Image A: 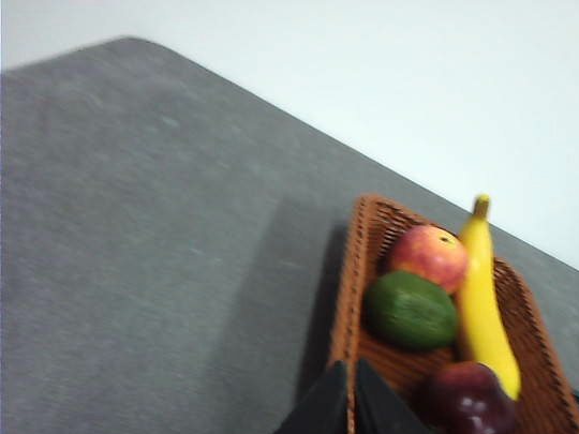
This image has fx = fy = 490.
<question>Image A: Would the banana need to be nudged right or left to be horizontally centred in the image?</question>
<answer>Left</answer>
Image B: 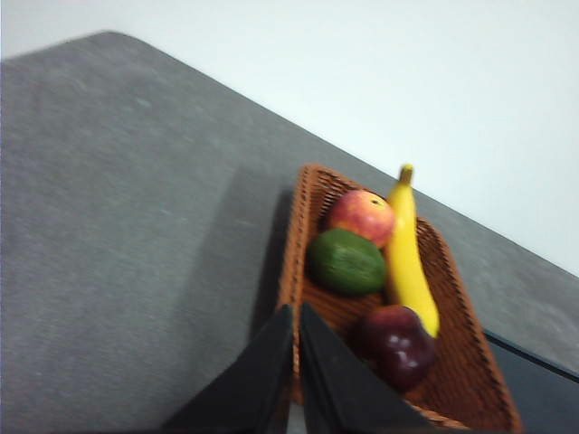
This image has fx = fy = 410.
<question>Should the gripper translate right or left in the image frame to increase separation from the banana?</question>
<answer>Left</answer>
